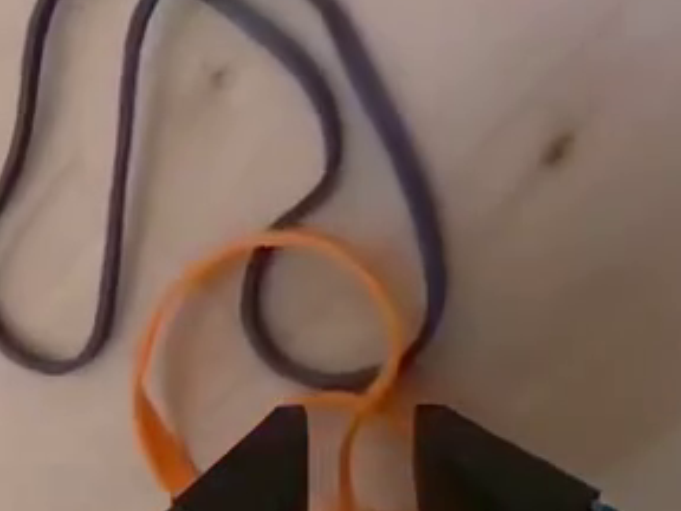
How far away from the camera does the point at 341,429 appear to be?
0.397 feet

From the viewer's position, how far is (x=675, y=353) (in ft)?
0.355

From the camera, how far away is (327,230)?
0.386 feet

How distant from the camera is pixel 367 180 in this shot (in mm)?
116

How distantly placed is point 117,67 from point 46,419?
0.064 metres

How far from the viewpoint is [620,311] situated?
4.30 inches

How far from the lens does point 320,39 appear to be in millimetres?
115

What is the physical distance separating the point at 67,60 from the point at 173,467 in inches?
2.77

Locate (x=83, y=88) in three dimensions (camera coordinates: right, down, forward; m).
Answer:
(-0.042, -0.027, 0.125)

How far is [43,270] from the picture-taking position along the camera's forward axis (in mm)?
132

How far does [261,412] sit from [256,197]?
35 millimetres

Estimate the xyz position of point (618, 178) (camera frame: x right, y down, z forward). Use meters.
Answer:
(0.037, -0.010, 0.107)

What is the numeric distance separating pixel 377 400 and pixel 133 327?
44mm

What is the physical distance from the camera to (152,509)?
133 mm

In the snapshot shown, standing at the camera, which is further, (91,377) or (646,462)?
(91,377)

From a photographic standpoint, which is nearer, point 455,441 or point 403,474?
point 455,441

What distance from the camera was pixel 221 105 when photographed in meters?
0.120

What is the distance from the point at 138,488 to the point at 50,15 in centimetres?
8.2

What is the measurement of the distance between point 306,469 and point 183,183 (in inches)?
2.11

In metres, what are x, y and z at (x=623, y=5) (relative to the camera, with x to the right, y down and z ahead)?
(0.036, -0.032, 0.105)
